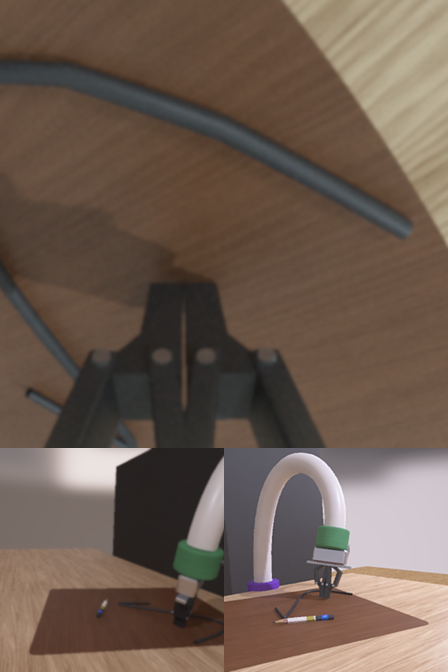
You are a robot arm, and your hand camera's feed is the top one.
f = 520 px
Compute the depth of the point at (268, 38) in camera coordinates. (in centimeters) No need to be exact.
About 10 cm.
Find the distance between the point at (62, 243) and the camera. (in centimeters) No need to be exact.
Approximately 15 cm.
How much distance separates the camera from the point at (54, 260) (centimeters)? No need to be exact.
It's roughly 15 cm from the lens.
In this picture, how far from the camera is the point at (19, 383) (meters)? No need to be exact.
About 0.23 m.
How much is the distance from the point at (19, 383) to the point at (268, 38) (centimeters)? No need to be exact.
Around 21 cm.
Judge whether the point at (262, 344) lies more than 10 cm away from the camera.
Yes
